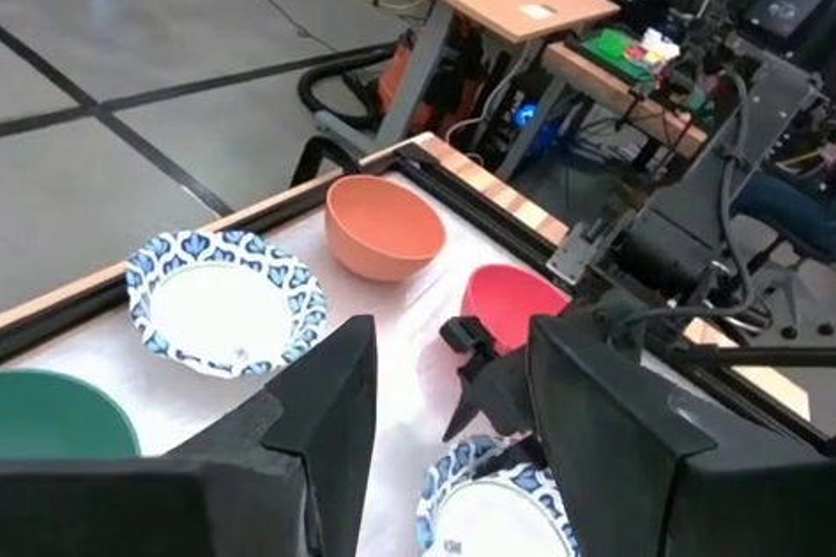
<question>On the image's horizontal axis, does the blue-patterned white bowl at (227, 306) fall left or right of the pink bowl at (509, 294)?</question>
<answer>left</answer>
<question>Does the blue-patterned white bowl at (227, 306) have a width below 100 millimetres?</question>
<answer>no</answer>
